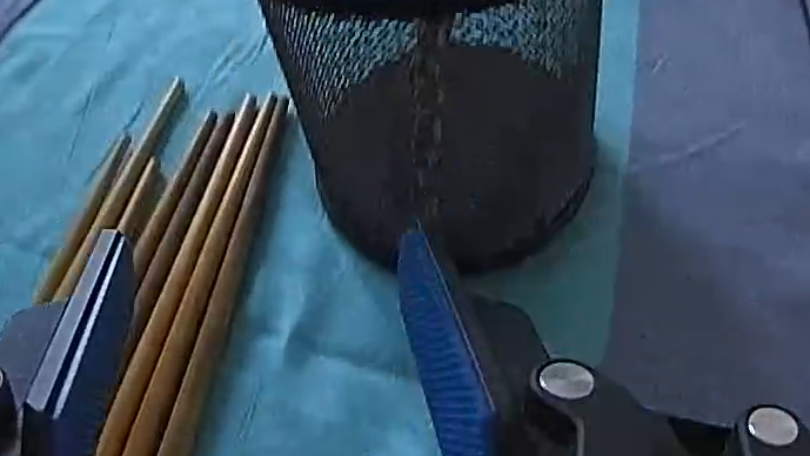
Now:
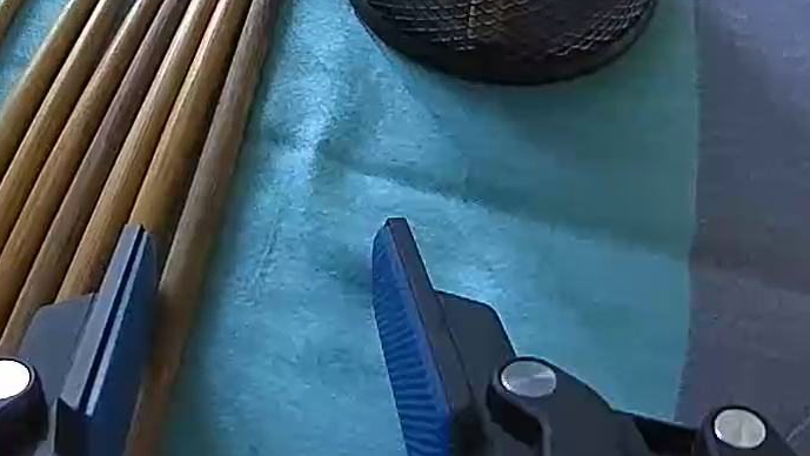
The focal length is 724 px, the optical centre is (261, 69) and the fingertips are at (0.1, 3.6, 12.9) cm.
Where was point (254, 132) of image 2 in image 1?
[240, 322]
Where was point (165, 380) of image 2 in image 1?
out of view
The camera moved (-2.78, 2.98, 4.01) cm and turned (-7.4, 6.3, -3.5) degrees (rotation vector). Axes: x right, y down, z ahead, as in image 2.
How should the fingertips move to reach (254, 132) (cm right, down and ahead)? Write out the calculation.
Match in image 1: (240, 322)
Lens distortion: small
Corrected for the turn = (240, 322) rotated by (7.4, -6.3, 3.5) degrees = (150, 219)
Shift in x = 150 - 254 = -104 px
Pixels from centre = 150 - 261 = -111 px
Depth = (focal length * move right - pixels from centre * move ahead) / shift = (724 * (-2.78) - (-111) * 4.01) / (-104) = (-2012.72 - (-445.11)) / (-104) = -1567.61 / (-104) = 15.1 cm
Right of the camera = (x - centre x) * depth / focal length = (254 - 261) * 15.1 / 724 = -0.1 cm
Down from the camera = (y - centre y) * depth / focal length = (132 - 69) * 15.1 / 724 = 1.3 cm
Offset = (right, down, depth) - fingertips = (-0.1, 1.3, 15.1) - (0.1, 3.6, 12.9) = (-0.2, -2.3, 2.2) cm
Between the fingers? no
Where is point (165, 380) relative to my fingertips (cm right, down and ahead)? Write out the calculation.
Match in image 1: out of view, so can't triangulate
Depth by eye: about 11.9 cm
Right of the camera: about -1.7 cm
Down from the camera: about 5.5 cm
Offset = (right, down, depth) - fingertips = (-1.7, 5.5, 11.9) - (0.1, 3.6, 12.9) = (-1.8, 1.9, -1.0) cm
Between the fingers? maybe
